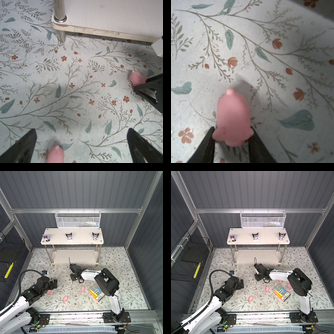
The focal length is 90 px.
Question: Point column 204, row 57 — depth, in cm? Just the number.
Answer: 9.8

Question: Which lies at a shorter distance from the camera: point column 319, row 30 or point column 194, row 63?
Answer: point column 194, row 63

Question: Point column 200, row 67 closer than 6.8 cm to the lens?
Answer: no

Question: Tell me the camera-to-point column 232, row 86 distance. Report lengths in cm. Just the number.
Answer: 10.0

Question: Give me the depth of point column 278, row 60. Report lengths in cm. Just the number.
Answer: 10.9

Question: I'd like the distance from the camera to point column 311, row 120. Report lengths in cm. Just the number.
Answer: 10.9

